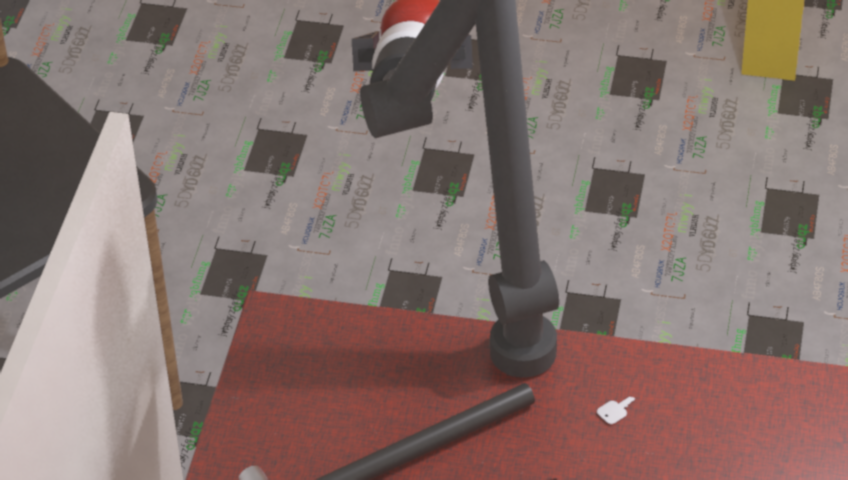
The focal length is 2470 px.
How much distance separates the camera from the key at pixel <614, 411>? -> ~2.62 metres
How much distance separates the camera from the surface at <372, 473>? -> ~2.55 metres
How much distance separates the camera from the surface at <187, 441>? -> ~3.81 metres
